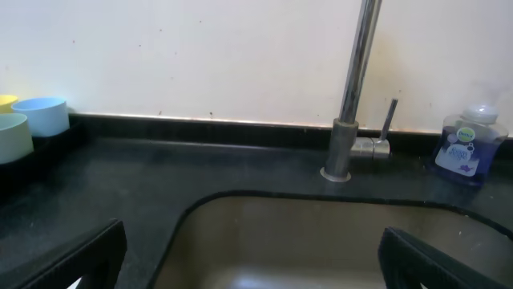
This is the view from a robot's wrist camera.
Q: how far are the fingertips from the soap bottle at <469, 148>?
43.0 centimetres.
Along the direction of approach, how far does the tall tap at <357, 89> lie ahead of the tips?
28.0 centimetres.
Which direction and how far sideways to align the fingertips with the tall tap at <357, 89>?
Right 11.8 centimetres.
